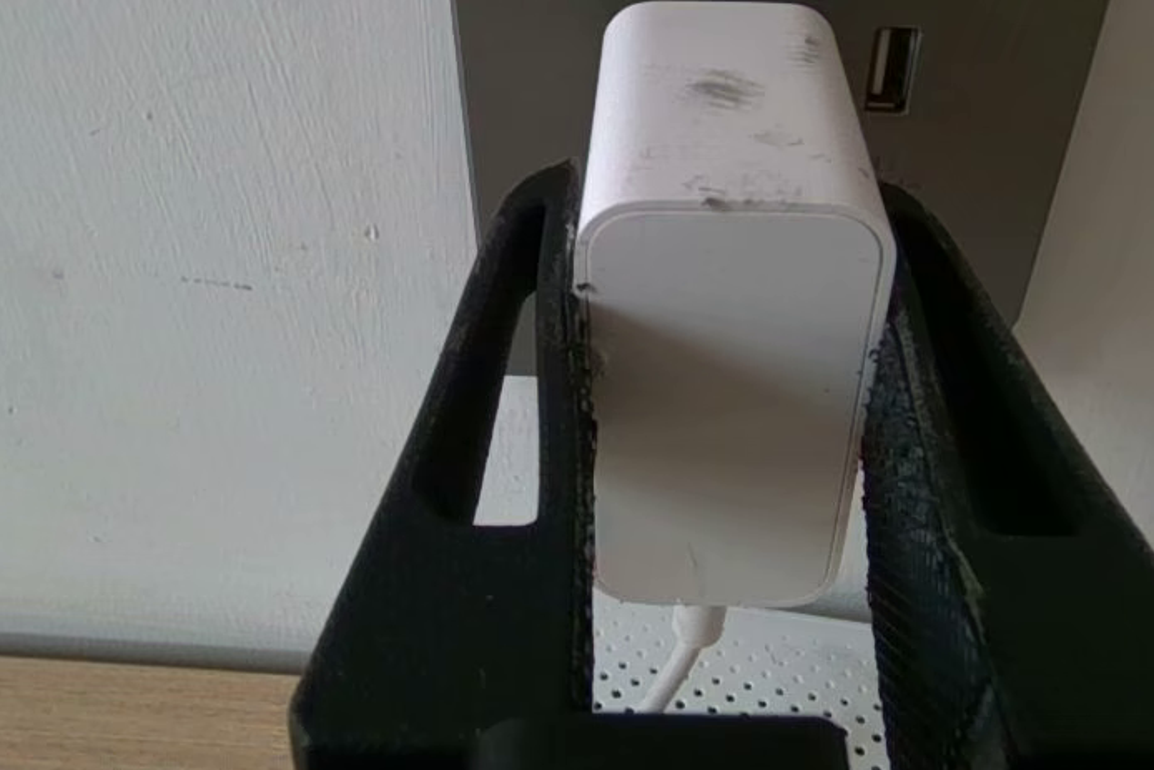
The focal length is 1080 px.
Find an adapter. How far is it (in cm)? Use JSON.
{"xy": [725, 301], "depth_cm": 10.5}
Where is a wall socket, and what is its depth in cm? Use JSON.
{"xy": [1018, 52], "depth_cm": 13.9}
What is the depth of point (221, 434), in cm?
20.7
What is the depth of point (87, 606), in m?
0.245
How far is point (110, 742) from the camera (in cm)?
23.2
